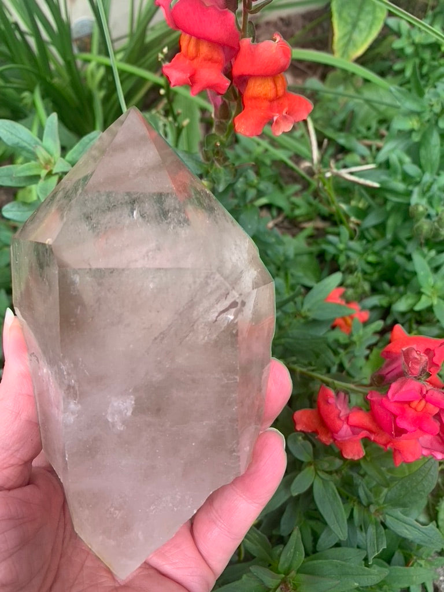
* **the plant stem @ (x=329, y=380)_width:** 0.1 inches
* **the green leaf @ (x=330, y=506)_width:** 0.4 inches
* **the red snapdragon flower @ (x=266, y=88)_width:** 1.0 inches
* **distance the green leaf @ (x=330, y=506) to the plant stem @ (x=329, y=380):** 2.2 inches
